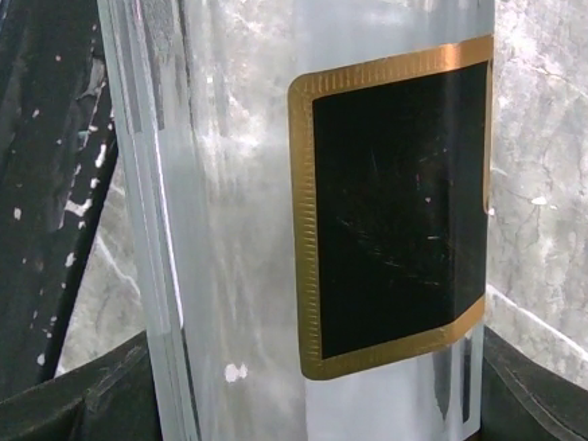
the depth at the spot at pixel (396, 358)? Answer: About 97 millimeters.
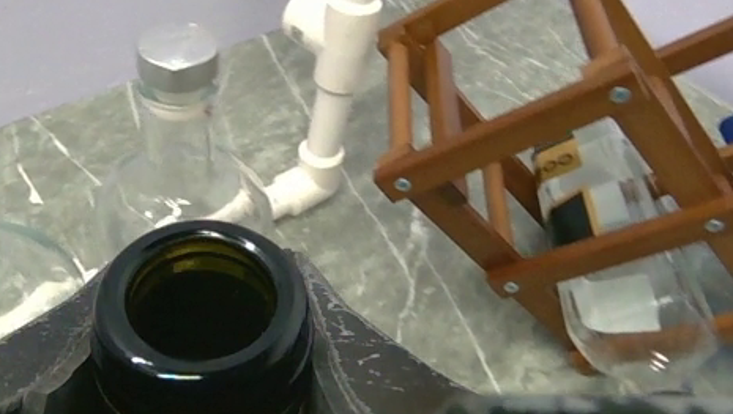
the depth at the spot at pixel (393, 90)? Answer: About 391 millimeters.
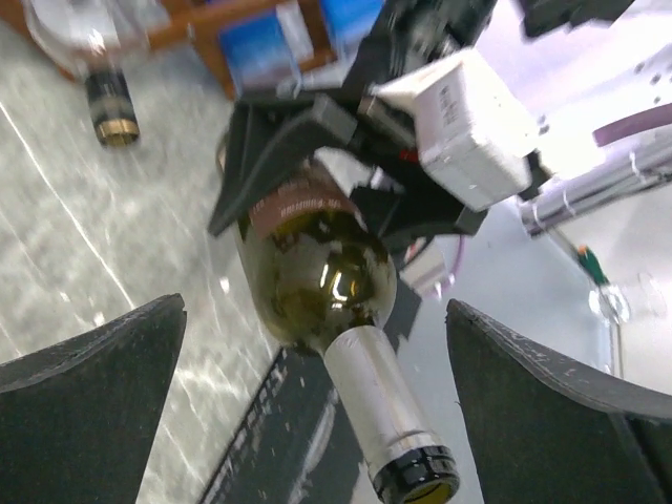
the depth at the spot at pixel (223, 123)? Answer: About 478 millimeters.
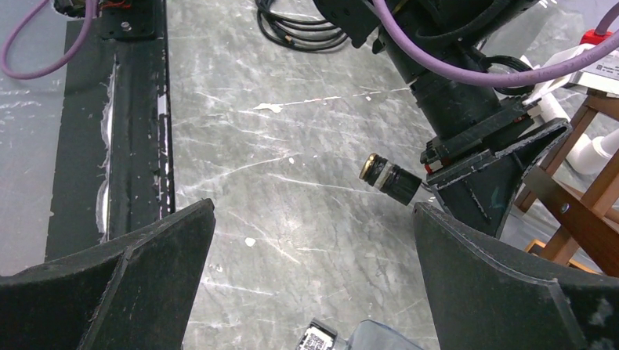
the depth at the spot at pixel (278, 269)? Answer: About 347 millimeters.
